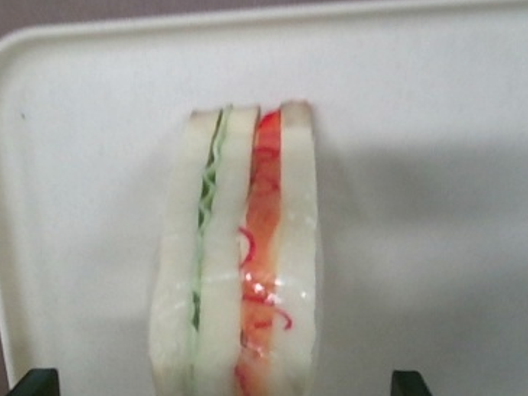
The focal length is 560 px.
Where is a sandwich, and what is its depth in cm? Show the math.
Position in the image: (233, 323)
Opposite edges: (149, 315), (316, 324)
Size in the image = √((316 - 149)² + (324 - 315)²) = 167 px
True size ≈ 4.7 cm
Distance from the camera = focal length × true size / size in the image = 560 × 4.7 / 167 = 15.8 cm
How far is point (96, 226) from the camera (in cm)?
22.7
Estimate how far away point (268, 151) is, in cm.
19.4
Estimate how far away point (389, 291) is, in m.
0.227
